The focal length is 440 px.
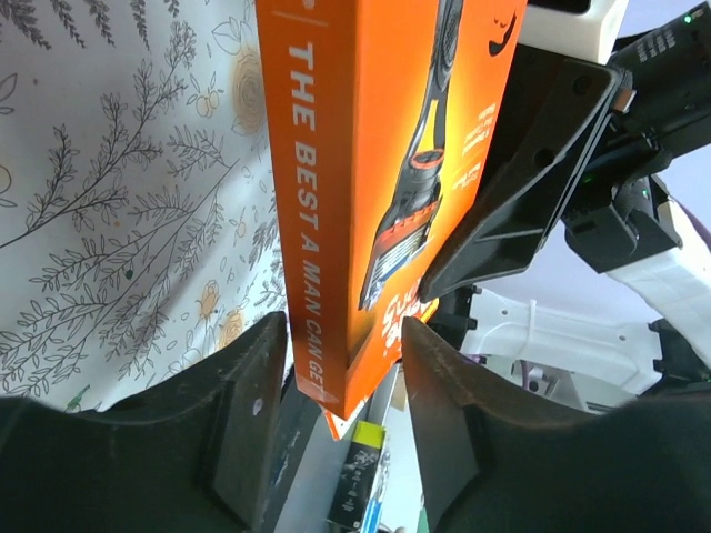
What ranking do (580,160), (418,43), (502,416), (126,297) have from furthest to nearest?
(580,160) → (126,297) → (418,43) → (502,416)

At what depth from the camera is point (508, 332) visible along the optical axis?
0.467m

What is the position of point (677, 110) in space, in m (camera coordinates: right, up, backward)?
(0.179, 0.087, -0.234)

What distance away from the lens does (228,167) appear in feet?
0.761

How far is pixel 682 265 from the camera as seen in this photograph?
1.036 feet

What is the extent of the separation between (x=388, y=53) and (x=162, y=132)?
12.7cm

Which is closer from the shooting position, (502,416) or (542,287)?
(502,416)

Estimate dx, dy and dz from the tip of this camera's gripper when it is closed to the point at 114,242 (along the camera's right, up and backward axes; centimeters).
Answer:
(-8.7, 2.9, -1.5)

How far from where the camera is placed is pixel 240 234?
10.17 inches

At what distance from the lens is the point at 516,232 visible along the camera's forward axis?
0.211 m

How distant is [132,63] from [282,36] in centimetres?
10.6

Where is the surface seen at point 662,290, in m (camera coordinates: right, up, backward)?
(0.252, -0.016, -0.343)

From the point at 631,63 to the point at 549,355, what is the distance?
314 mm

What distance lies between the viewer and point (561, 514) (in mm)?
47

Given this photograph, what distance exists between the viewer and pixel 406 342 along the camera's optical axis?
0.453ft

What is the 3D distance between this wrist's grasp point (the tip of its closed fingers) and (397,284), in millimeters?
24

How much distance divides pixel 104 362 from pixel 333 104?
14.2cm

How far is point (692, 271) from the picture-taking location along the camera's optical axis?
32.0cm

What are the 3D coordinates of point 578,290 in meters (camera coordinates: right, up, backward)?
(0.382, -0.033, -0.715)

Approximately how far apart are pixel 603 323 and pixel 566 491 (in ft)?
1.598

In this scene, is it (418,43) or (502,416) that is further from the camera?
(418,43)

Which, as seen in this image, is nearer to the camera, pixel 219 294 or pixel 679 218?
pixel 219 294

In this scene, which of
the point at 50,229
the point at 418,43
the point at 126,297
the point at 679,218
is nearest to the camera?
the point at 418,43

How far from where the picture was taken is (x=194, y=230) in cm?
21.3

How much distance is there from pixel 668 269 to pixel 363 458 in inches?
23.05

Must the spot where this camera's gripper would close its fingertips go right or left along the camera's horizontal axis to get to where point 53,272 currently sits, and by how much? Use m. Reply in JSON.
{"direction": "left", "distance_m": 0.094}

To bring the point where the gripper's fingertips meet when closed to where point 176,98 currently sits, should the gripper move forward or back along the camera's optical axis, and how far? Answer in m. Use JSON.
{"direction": "forward", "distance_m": 0.034}
